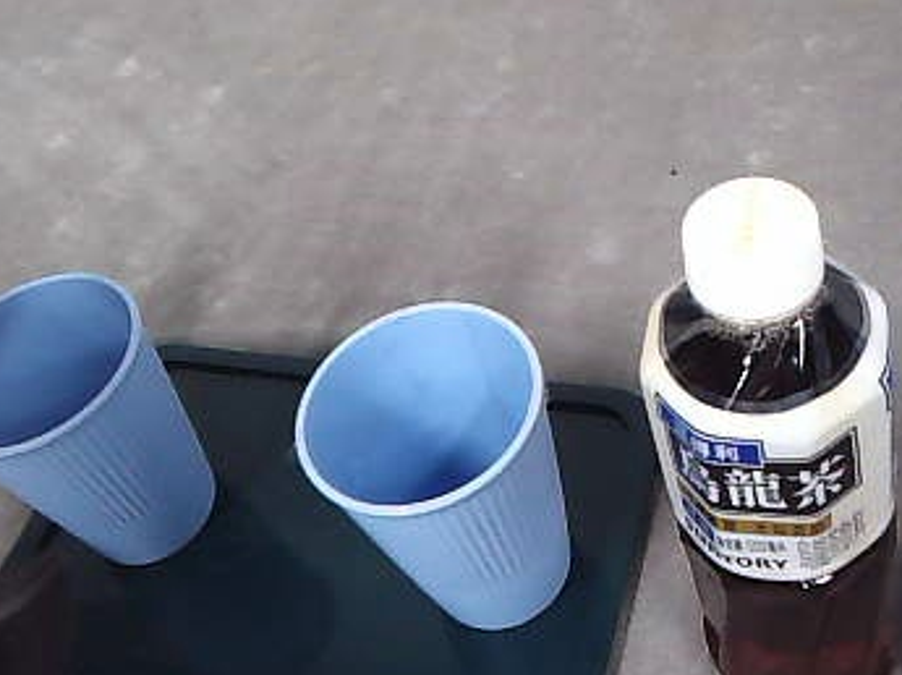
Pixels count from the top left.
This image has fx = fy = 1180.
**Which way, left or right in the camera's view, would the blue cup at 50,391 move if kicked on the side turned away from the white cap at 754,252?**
Right.

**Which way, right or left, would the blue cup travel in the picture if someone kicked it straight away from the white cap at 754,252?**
Left.

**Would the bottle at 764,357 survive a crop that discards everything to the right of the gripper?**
No.

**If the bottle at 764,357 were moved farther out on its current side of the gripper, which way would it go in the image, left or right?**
Right.

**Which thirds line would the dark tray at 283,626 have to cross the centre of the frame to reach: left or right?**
Right.

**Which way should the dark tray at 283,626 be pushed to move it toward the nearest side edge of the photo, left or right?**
Left.

